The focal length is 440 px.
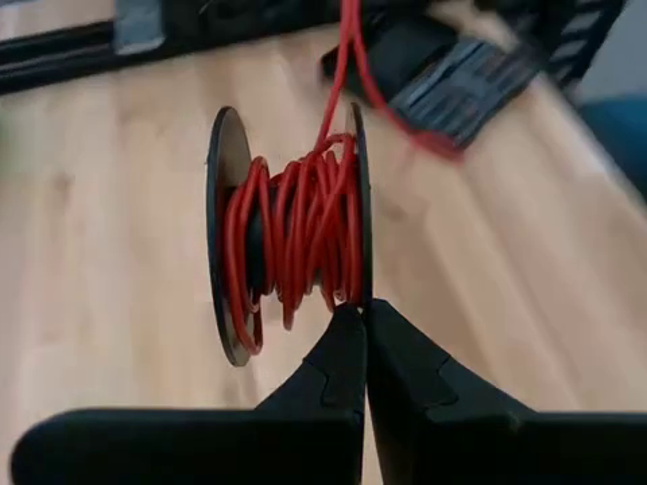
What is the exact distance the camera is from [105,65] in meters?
0.507

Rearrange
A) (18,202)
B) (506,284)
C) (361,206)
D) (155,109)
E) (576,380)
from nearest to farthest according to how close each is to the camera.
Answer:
(361,206), (576,380), (506,284), (18,202), (155,109)

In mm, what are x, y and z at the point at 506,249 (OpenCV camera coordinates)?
(159, 6, 377)

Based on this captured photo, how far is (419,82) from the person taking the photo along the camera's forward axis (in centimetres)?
45.7

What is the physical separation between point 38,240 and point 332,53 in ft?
1.171

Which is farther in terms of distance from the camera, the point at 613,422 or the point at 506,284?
the point at 506,284

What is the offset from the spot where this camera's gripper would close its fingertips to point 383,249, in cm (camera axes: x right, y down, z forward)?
(4.1, -1.4, 27.3)

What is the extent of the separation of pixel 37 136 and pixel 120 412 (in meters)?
0.534

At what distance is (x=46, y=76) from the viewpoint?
19.72 inches

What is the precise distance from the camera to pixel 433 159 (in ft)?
1.412

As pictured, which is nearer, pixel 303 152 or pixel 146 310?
pixel 146 310

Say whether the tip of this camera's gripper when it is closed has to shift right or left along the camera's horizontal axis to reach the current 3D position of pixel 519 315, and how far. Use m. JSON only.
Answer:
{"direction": "right", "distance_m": 0.147}

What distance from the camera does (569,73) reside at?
70.1 centimetres

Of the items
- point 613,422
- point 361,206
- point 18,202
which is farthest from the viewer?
point 18,202

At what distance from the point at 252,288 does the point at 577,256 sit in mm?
348

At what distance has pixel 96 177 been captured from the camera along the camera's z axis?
43.5cm

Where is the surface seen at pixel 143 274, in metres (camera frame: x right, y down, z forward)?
(-0.156, 0.027, 0.379)

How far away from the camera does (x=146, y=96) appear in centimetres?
49.1

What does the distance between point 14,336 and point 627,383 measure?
480 mm

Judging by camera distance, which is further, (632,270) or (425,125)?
(425,125)

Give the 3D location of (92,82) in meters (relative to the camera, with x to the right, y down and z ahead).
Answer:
(-0.268, -0.185, 0.506)

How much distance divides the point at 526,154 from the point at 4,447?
0.505 m

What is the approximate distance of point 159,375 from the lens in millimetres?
334

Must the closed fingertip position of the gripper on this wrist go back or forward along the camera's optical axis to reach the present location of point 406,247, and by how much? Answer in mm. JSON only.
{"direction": "forward", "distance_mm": 273}

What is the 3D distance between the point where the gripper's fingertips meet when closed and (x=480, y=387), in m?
0.048

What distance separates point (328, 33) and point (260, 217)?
1.600 ft

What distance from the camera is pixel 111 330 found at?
0.354 metres
